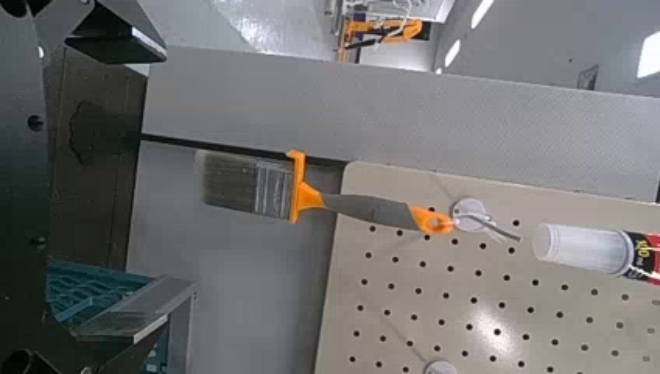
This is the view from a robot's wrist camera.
Prompt: i need the depth for the spot at pixel column 587, row 204
Answer in mm. Roughly is fine.
Response: I'd say 335 mm.

Prompt: I'd like the distance from the camera to the spot at pixel column 305, row 70. Answer in mm. Roughly is fine.
Response: Estimated at 385 mm.

Prompt: Of the spot at pixel column 516, row 246 and the spot at pixel column 466, row 25, which is a longer way from the camera?
Response: Farther: the spot at pixel column 466, row 25

Prompt: Which is more close to camera, the spot at pixel column 139, row 282 or the spot at pixel column 399, row 44?
Response: Looks like the spot at pixel column 139, row 282.

Prompt: How far is the spot at pixel column 438, row 352 from me, looking through this camera? Answer in mm. Roughly is fine.
Response: Roughly 357 mm.

Prompt: What's the as-the-crow-flies distance from the spot at pixel column 438, row 352 to the spot at pixel column 587, row 204? Answer in mm. Roughly is fine.
Response: approx 214 mm

